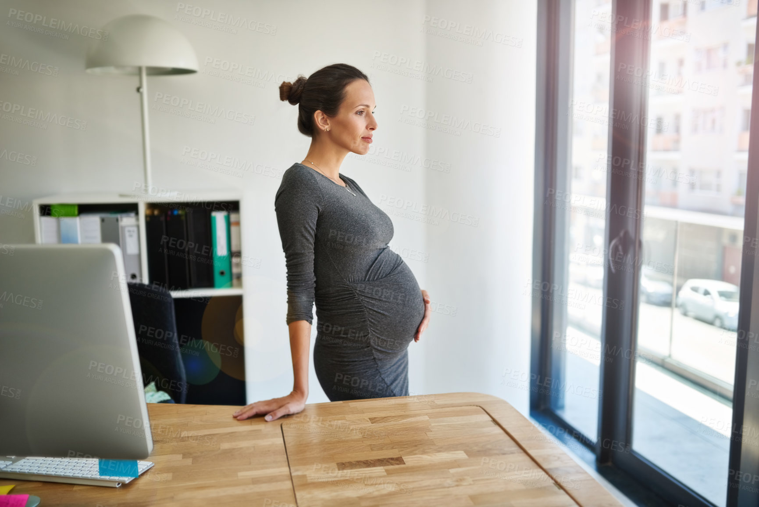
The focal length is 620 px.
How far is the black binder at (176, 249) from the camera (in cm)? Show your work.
Opposite edges: (174, 208), (179, 289)
True size ≈ 36.1 cm
Size in the image = √((179 − 174)² + (289 − 208)²) = 81 px
Depth = focal length × true size ÷ size in the image = 620 × 36.1 ÷ 81 = 276.3 cm
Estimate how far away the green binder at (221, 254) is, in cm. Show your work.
Opposite edges: (219, 211), (222, 288)
True size ≈ 35.3 cm
Size in the image = √((222 − 219)² + (288 − 211)²) = 77 px
Depth = focal length × true size ÷ size in the image = 620 × 35.3 ÷ 77 = 284.2 cm
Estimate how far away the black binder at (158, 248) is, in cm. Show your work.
Opposite edges: (155, 208), (159, 285)
True size ≈ 34.5 cm
Size in the image = √((159 − 155)² + (285 − 208)²) = 77 px
Depth = focal length × true size ÷ size in the image = 620 × 34.5 ÷ 77 = 277.8 cm
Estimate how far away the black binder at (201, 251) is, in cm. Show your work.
Opposite edges: (198, 206), (200, 287)
True size ≈ 37.0 cm
Size in the image = √((200 − 198)² + (287 − 206)²) = 81 px
Depth = focal length × true size ÷ size in the image = 620 × 37.0 ÷ 81 = 283.2 cm
